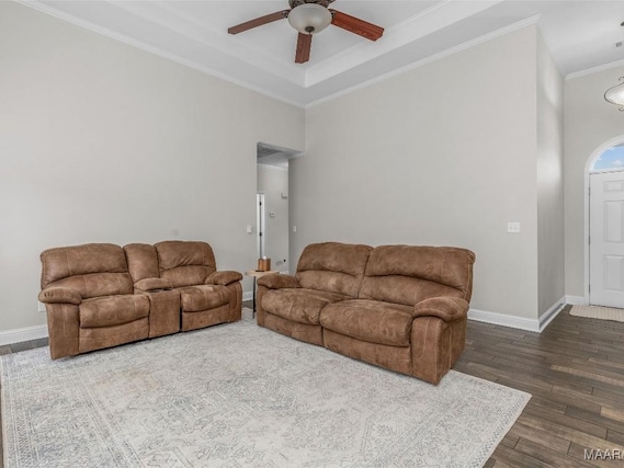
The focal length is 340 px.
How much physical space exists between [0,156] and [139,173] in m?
1.33

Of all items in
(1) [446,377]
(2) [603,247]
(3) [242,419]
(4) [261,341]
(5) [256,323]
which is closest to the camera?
(3) [242,419]

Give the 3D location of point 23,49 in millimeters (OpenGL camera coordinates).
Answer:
(-2967, 1893, -3386)

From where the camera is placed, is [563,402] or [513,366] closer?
[563,402]

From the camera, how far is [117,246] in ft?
12.6

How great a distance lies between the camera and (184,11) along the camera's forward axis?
3.85m

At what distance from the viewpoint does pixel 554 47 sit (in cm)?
430

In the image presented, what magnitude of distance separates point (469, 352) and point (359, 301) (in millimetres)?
1111

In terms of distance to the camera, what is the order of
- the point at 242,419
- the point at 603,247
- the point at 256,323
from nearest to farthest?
the point at 242,419 → the point at 256,323 → the point at 603,247

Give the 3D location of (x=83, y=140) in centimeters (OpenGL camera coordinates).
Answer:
(-262, 107, -379)

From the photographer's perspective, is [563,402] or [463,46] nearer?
[563,402]

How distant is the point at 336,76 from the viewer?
513 cm

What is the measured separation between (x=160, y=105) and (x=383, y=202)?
3.42 metres

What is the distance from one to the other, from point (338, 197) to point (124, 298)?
368 centimetres

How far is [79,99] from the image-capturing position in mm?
3757

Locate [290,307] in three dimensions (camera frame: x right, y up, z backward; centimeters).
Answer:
(-22, -75, -341)

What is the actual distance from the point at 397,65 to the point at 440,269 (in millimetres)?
3172

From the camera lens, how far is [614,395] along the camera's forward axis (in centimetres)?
238

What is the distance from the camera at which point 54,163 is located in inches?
141

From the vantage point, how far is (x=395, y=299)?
10.7 feet

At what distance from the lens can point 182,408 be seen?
7.00 ft

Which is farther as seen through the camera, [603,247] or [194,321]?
[603,247]

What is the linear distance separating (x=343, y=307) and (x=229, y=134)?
3.47 meters
